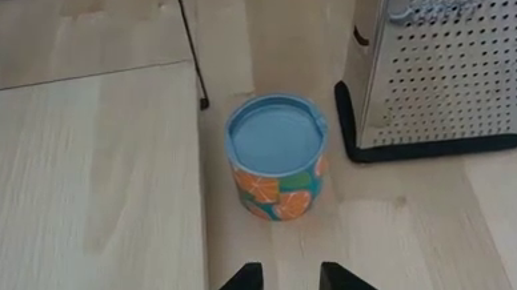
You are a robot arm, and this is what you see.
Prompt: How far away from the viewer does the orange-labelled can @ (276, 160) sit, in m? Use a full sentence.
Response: The distance from the camera to the orange-labelled can @ (276, 160) is 0.264 m.

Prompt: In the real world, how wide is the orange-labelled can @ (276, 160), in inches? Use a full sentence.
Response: The breadth of the orange-labelled can @ (276, 160) is about 2.2 in.

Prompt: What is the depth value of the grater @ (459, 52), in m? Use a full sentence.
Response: The estimated depth of the grater @ (459, 52) from the camera is 0.244 m.

